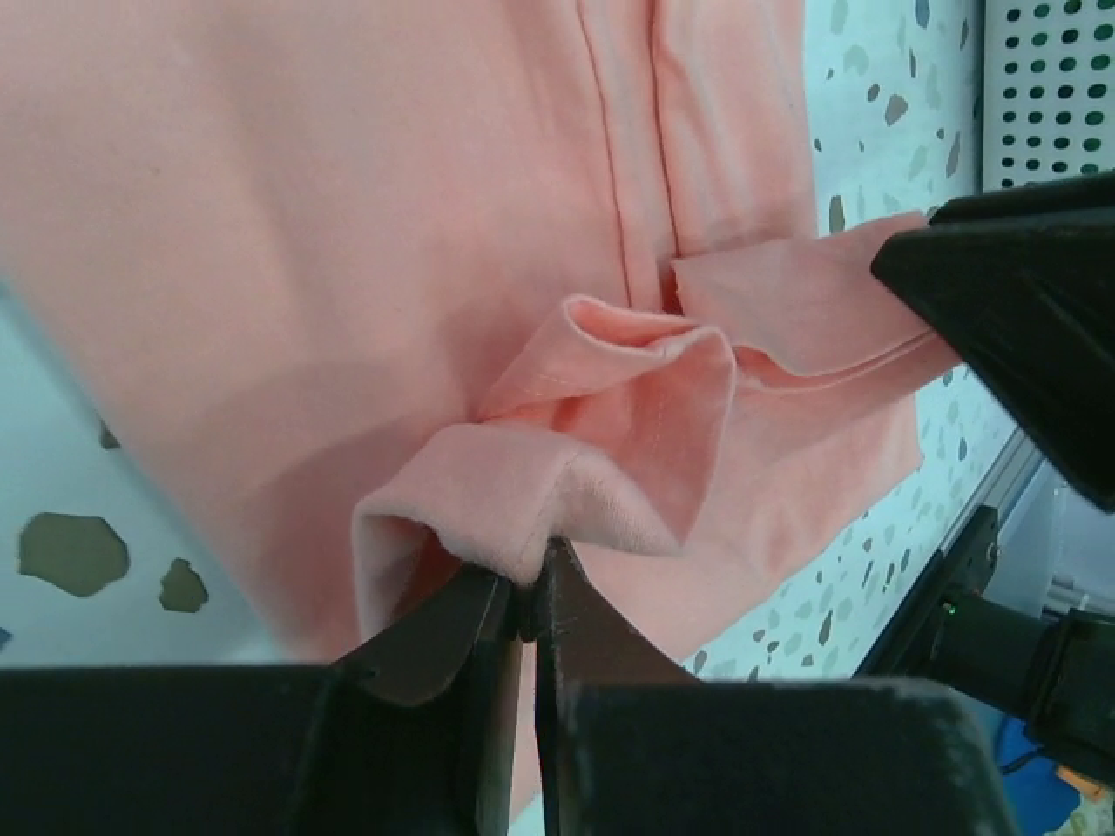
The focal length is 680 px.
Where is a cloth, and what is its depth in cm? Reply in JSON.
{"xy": [471, 274], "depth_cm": 16.7}
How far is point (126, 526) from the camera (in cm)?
12.8
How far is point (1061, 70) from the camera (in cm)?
29.8
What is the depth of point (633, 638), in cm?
8.4
